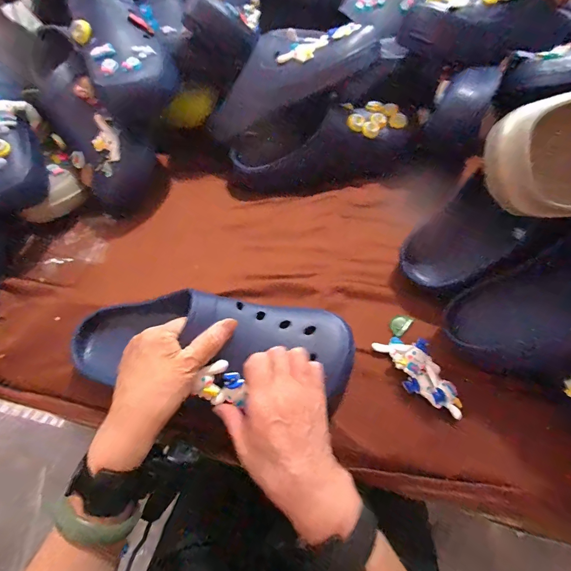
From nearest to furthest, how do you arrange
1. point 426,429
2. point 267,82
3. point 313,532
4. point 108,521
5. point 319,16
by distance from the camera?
1. point 313,532
2. point 108,521
3. point 426,429
4. point 267,82
5. point 319,16

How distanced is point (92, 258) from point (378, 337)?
15.89 inches

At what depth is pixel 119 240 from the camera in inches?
20.19

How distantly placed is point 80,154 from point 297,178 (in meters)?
0.309

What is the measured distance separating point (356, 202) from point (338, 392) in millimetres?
293

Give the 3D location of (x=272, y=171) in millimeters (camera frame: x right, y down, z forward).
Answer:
(-20, -171, 524)

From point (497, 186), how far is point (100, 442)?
0.379 metres

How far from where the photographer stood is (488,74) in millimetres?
444

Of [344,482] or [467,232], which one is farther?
[467,232]

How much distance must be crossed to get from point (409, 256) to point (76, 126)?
48.1cm

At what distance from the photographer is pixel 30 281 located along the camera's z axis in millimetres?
462

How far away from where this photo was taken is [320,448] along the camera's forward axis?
0.279 meters

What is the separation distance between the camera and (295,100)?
48.4 cm

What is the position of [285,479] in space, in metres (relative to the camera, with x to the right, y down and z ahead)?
(0.000, 0.146, 0.260)

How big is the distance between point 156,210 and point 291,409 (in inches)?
14.99

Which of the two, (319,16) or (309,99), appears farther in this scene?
(319,16)

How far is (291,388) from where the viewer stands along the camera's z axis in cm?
29.1

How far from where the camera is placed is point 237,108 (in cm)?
49.8

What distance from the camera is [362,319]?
0.424 meters

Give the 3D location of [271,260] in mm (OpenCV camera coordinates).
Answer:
(-23, -39, 552)

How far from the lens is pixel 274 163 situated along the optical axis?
20.51 inches

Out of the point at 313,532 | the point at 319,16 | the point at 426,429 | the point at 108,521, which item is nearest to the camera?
the point at 313,532

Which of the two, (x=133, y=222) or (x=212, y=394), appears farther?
(x=133, y=222)
